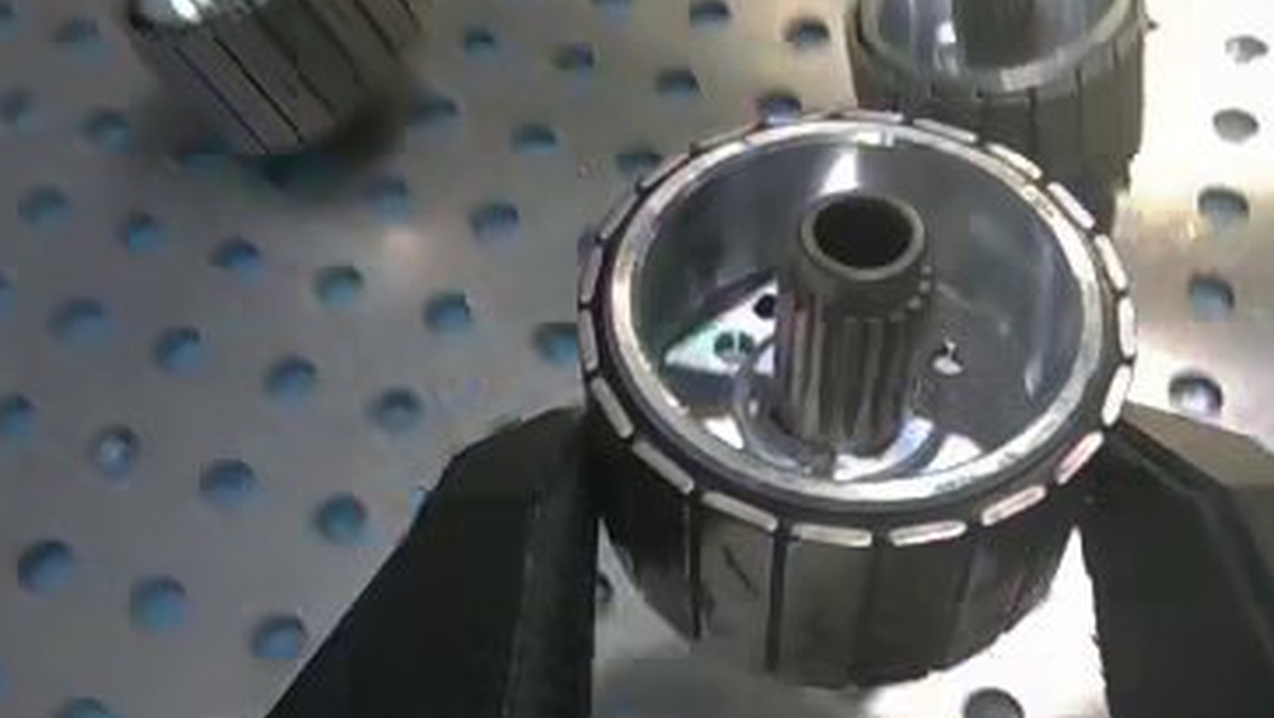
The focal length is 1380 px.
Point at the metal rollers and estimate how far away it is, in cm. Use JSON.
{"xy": [855, 401], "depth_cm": 9.6}
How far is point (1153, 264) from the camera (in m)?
0.17
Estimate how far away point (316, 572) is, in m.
0.15
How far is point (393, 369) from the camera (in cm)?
16.3
